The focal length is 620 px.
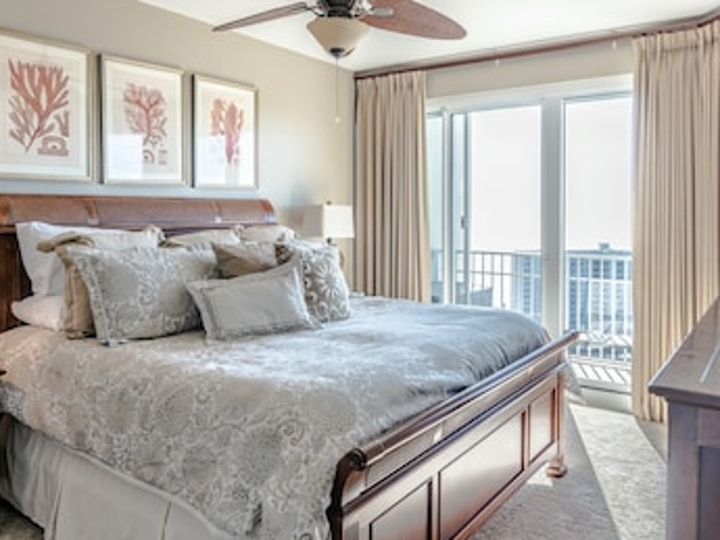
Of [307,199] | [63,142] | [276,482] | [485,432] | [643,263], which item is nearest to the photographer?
[276,482]

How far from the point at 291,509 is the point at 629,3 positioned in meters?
3.47

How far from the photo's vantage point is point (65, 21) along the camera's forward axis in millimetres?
3265

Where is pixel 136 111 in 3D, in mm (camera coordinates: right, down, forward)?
(-1351, -967, 3647)

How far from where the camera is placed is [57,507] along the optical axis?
2.57 meters

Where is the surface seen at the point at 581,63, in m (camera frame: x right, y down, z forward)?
(1.61, -1.51, 4.39)

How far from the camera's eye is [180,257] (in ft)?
9.62

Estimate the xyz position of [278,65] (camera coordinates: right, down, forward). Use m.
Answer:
(-0.63, -1.60, 4.66)

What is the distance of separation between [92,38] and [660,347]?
4.03 meters

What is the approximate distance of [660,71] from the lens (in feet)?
13.0

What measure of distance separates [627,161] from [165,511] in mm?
3791

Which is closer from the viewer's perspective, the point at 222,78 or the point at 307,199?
the point at 222,78

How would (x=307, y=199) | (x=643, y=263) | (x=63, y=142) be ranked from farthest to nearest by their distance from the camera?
1. (x=307, y=199)
2. (x=643, y=263)
3. (x=63, y=142)

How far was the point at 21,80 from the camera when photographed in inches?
122

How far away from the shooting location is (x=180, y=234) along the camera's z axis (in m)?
3.80

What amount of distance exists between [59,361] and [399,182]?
326 centimetres

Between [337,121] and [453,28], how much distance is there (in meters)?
2.45

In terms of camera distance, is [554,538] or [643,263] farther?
[643,263]

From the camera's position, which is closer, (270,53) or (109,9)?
(109,9)

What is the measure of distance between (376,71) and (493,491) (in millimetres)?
3749

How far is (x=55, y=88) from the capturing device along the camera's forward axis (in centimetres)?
325

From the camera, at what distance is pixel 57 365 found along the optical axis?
2.54m

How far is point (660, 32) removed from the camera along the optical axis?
3947 millimetres
